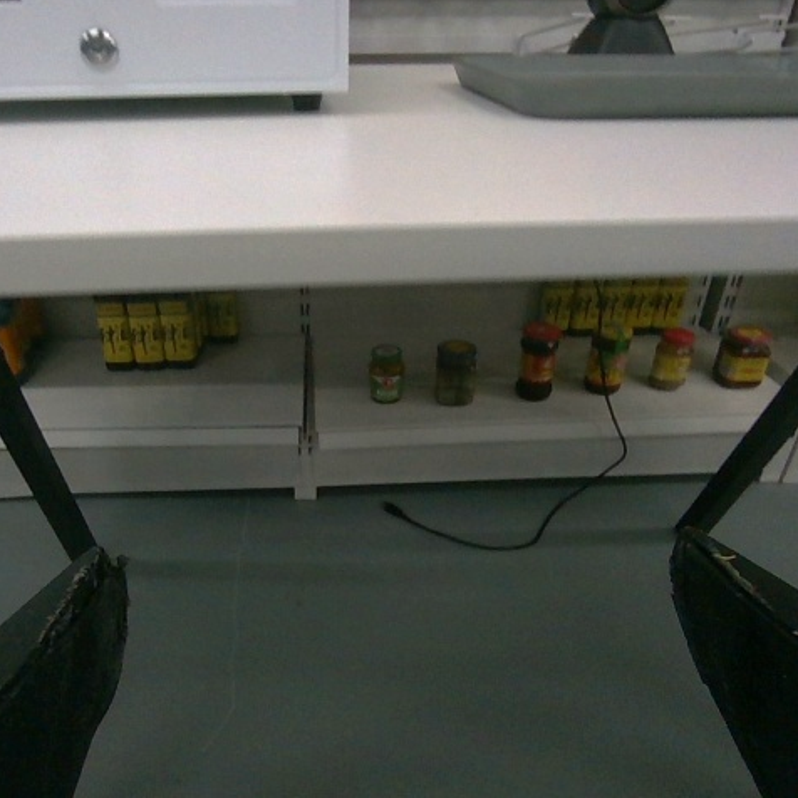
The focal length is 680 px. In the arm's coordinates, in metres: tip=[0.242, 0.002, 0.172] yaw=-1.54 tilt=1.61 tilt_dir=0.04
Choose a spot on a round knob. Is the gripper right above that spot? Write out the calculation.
Round knob: pixel (99, 47)
Spot straight below the gripper: below the picture
Offset right in the picture ≈ -0.142 m
Offset up in the picture ≈ 0.367 m
Picture right, in the arm's axes = (cos(yaw), sin(yaw)) = (cos(-1.54), sin(-1.54)) = (0.031, -1.000)
Picture up, in the arm's axes = (-sin(yaw), cos(yaw)) = (1.000, 0.031)
Move = offset right · picture right + offset up · picture up = -0.142 · (0.031, -1.000) + 0.367 · (1.000, 0.031) = (0.363, 0.153) m
Goal = tip + move = (0.242, 0.002) + (0.363, 0.153) = (0.605, 0.155) m
Distance to move = √(0.363² + 0.153²) = 0.394 m
Lined up (within 0.02 m)? 0.394 ≥ 0.02, so no
